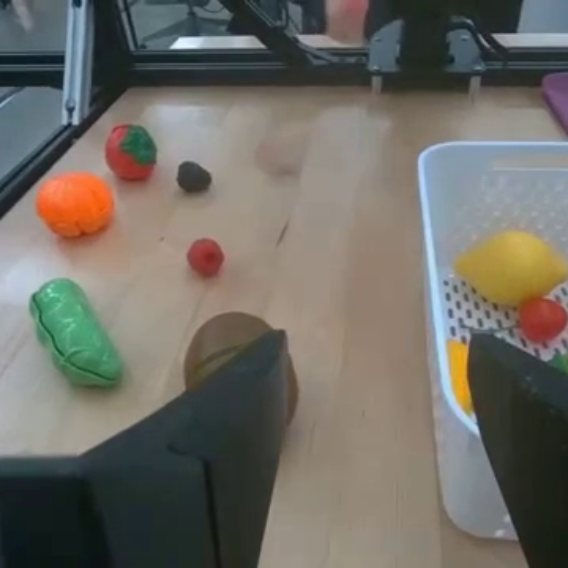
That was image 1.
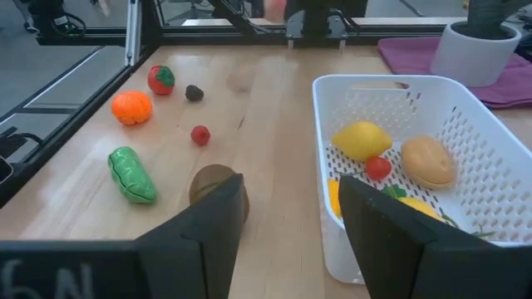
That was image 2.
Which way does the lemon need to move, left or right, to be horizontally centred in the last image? left
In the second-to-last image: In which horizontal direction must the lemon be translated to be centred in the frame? left
